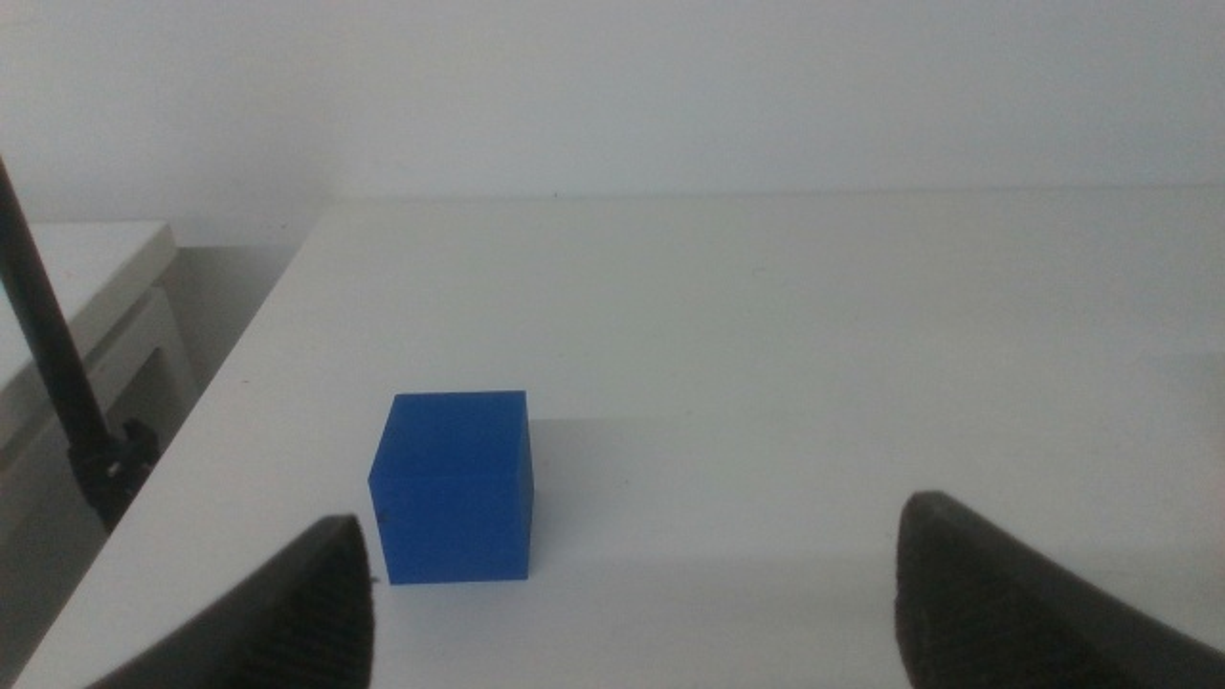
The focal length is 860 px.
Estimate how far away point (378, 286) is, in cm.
53.0
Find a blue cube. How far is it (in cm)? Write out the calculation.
Pixel: (454, 487)
Endpoints: (447, 392), (455, 583)
Size in pixels = sqrt((455 - 447)^2 + (583 - 392)^2) = 191 px
Actual size ≈ 7.1 cm
Depth = focal length * actual size / size in pixels = 860 * 7.1 / 191 = 32.0 cm
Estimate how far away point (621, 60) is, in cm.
58.4
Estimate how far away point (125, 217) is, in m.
0.650
